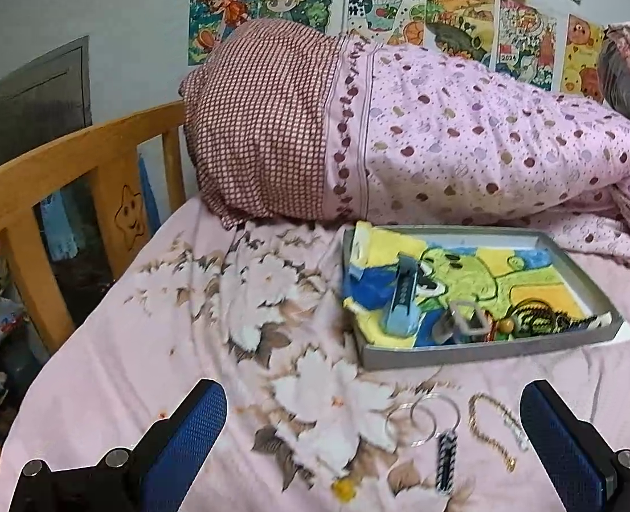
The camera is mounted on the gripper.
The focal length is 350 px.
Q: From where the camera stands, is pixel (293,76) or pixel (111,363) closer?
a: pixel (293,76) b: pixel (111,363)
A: b: pixel (111,363)
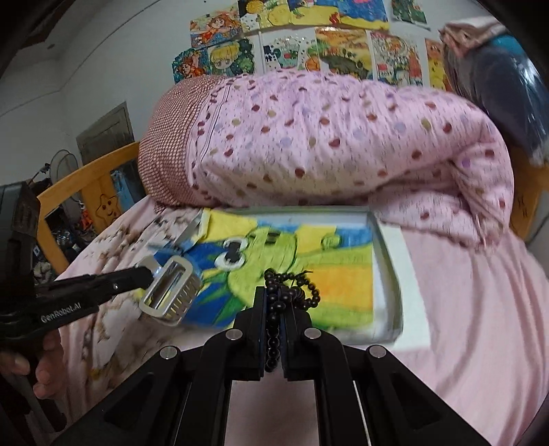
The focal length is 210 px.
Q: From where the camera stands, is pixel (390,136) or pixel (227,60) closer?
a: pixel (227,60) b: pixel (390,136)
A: b: pixel (390,136)
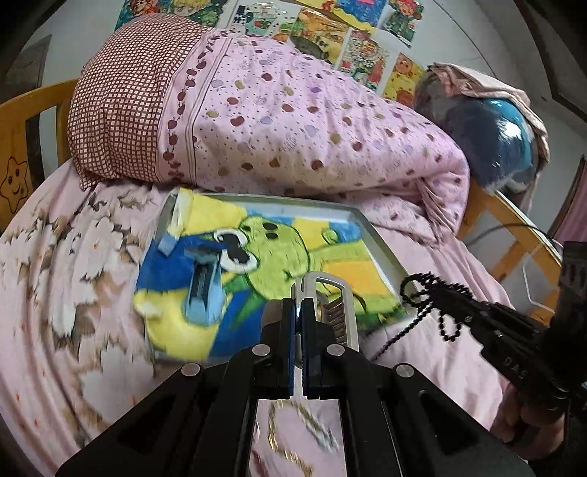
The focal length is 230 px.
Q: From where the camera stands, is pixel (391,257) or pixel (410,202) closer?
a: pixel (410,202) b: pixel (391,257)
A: b: pixel (391,257)
